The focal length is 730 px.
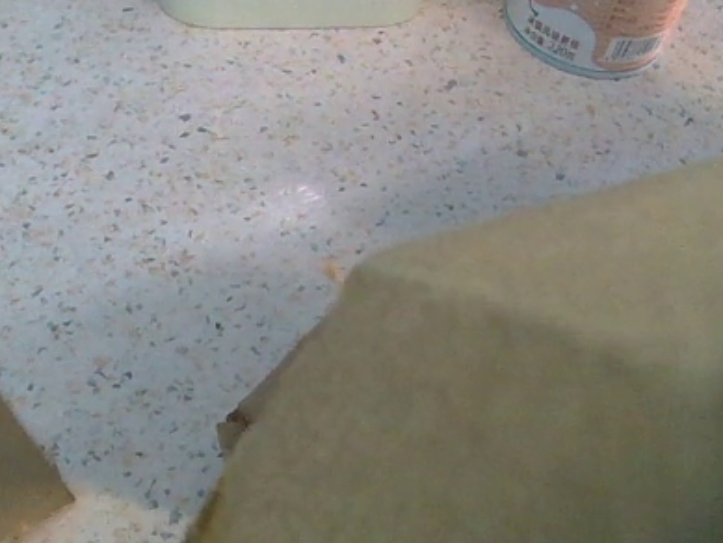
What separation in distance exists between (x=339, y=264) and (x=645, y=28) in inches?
6.58

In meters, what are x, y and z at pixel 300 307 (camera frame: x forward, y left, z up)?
(0.232, 0.020, -0.012)

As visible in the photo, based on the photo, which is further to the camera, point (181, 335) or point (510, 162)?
point (510, 162)

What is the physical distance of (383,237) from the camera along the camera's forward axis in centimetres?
25.3

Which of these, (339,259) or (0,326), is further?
(339,259)

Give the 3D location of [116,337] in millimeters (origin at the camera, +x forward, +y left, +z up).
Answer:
(218, 74, -20)

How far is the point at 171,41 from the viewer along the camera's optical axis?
29.9cm

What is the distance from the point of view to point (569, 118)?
0.30 meters

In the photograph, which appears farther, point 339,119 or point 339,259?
point 339,119

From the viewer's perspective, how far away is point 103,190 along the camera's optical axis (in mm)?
250

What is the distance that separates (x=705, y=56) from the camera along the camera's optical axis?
1.103 ft

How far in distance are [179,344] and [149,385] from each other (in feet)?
0.05

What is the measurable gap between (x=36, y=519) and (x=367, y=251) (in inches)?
5.09

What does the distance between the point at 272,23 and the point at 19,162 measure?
118 mm

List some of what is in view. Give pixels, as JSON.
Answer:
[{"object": "box", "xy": [562, 473]}]

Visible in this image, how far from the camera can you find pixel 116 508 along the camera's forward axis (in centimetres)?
18.9

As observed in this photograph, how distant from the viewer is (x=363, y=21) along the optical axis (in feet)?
1.03

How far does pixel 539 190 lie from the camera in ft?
0.90
